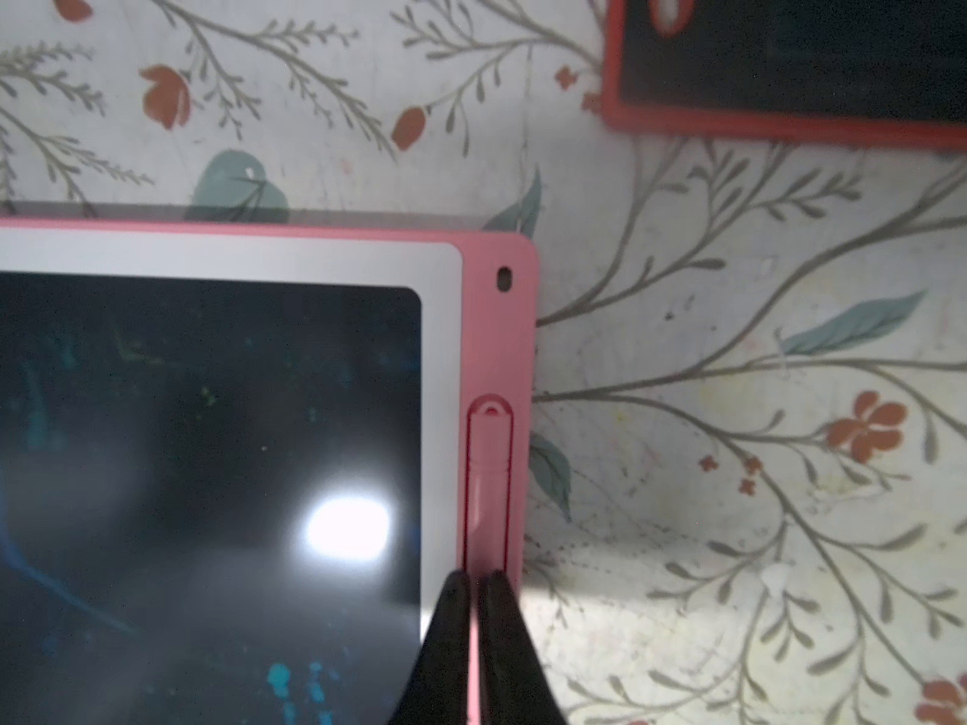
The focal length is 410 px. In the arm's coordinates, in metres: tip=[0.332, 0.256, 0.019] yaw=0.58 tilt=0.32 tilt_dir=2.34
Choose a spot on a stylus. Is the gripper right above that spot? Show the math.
Stylus: at (489, 483)
Going straight down, the gripper lands at: (485, 572)
Error right in the image ≈ 0.002 m
Error up in the image ≈ 0.026 m
Image right, in the arm's axes = (cos(yaw), sin(yaw)) = (cos(0.58), sin(0.58)) = (0.836, 0.548)
Image up, in the arm's axes = (-sin(yaw), cos(yaw)) = (-0.548, 0.836)
Move = error right × image right + error up × image up = 0.002 × (0.836, 0.548) + 0.026 × (-0.548, 0.836) = (-0.013, 0.023) m
Goal = tip + move = (0.332, 0.256) + (-0.013, 0.023) = (0.319, 0.279) m
Length of the move = √((-0.013)² + 0.023²) = 0.026 m
Lined up (within 0.02 m)? 0.026 ≥ 0.02, so no
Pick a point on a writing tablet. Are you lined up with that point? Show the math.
Writing tablet: at (500, 330)
Going straight down, the gripper lands at: (485, 572)
Error right in the image ≈ 0.003 m
Error up in the image ≈ 0.058 m
Image right, in the arm's axes = (cos(yaw), sin(yaw)) = (cos(0.58), sin(0.58)) = (0.836, 0.548)
Image up, in the arm's axes = (-sin(yaw), cos(yaw)) = (-0.548, 0.836)
Move = error right × image right + error up × image up = 0.003 × (0.836, 0.548) + 0.058 × (-0.548, 0.836) = (-0.029, 0.050) m
Goal = tip + move = (0.332, 0.256) + (-0.029, 0.050) = (0.303, 0.306) m
Length of the move = √((-0.029)² + 0.050²) = 0.058 m
Lined up (within 0.02 m)? 0.058 ≥ 0.02, so no
